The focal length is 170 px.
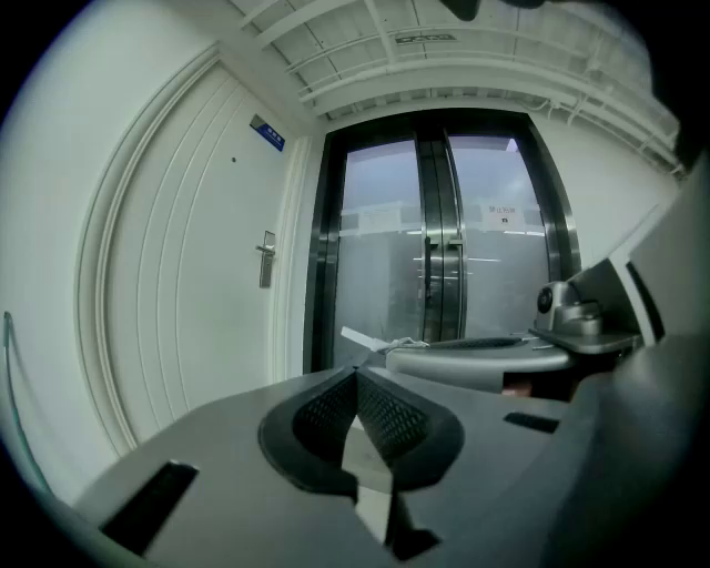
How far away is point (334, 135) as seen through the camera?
129.0cm

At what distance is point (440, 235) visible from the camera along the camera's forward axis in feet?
3.190

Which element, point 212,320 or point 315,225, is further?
point 315,225

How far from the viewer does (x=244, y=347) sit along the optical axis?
75.4 cm

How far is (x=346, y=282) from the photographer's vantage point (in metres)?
1.219

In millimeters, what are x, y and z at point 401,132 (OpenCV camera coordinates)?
(404, -1333, 1144)

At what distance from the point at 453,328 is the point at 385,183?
1.134m

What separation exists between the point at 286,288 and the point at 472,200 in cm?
133.9

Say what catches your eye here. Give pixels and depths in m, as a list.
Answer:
- lock (266, 261): 0.885 m

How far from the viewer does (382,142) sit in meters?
1.202

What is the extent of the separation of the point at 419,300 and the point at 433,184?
811 mm

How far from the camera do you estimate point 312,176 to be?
1186mm

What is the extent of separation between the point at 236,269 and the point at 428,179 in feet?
4.372

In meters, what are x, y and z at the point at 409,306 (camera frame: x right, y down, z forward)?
(0.350, 0.145, 1.033)

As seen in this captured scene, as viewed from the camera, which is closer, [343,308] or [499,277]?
[499,277]

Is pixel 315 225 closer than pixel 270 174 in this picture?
No

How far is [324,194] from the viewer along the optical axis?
4.046ft

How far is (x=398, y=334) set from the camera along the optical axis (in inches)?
41.01
